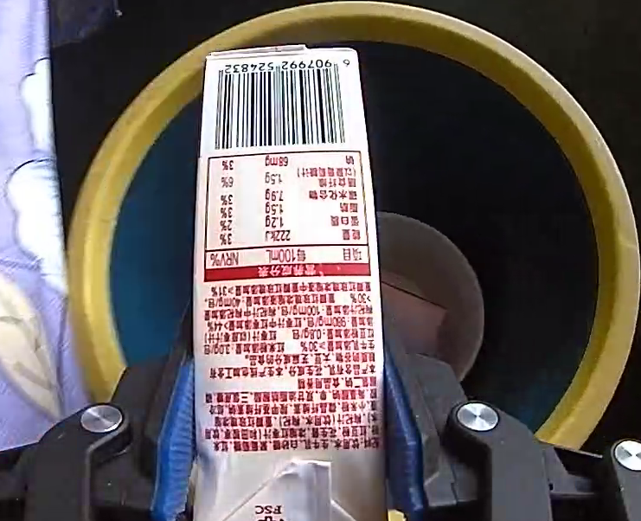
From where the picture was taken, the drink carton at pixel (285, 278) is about 10.3 centimetres away.
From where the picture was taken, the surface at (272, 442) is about 9.5 centimetres away.
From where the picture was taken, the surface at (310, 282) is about 10.3 centimetres away.
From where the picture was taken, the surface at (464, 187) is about 27.9 centimetres away.
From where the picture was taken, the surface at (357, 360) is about 9.9 centimetres away.
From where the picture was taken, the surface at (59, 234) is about 19.5 centimetres away.
